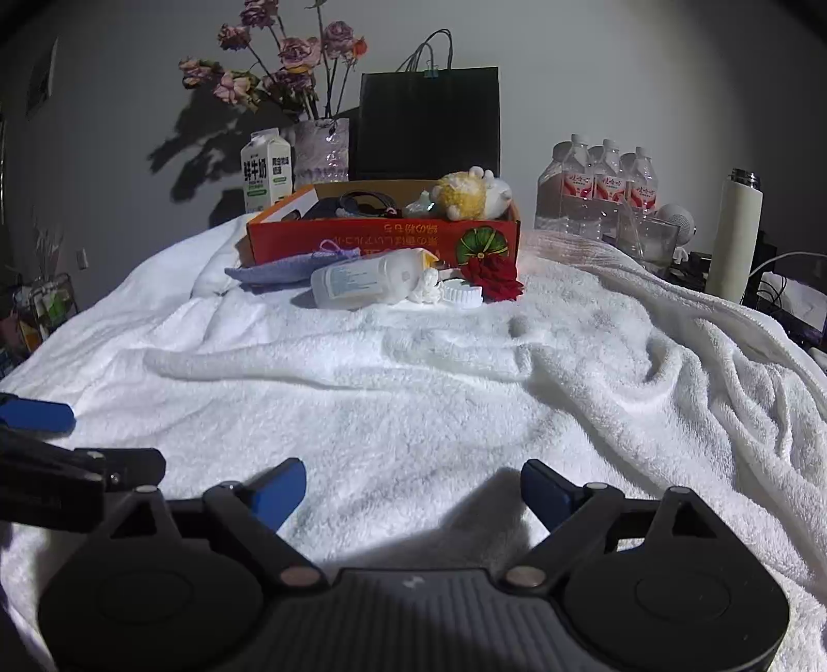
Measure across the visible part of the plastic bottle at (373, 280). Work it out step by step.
Real size: about 11.5 cm
Edge pixels: (312, 291), (436, 270)
Size in pixels = sqrt((436 - 312)^2 + (291 - 270)^2) = 126 px
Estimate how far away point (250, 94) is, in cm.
52.0
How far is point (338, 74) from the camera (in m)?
0.590
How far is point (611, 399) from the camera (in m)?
0.194
